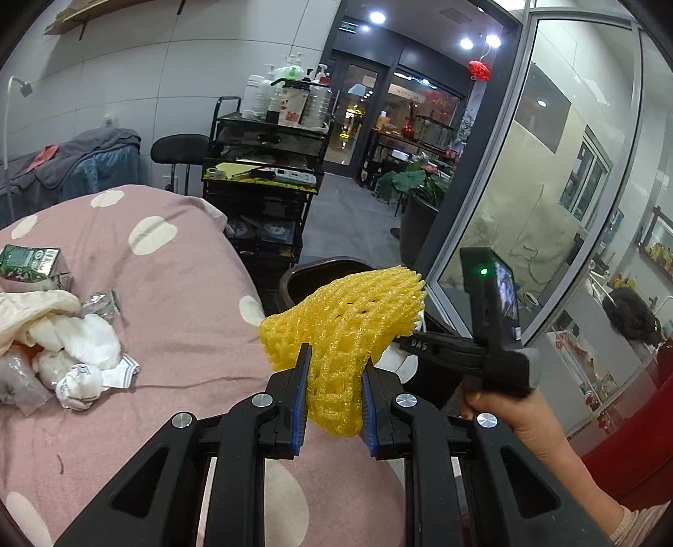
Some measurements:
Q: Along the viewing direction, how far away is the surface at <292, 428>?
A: 6.7 cm.
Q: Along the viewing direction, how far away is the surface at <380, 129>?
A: 378.5 cm.
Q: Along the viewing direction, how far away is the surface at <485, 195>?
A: 138.5 cm.
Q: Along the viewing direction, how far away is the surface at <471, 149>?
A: 131.4 cm.
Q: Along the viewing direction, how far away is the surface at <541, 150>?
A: 123.8 cm.
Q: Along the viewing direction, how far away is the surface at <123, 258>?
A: 24.2 cm.
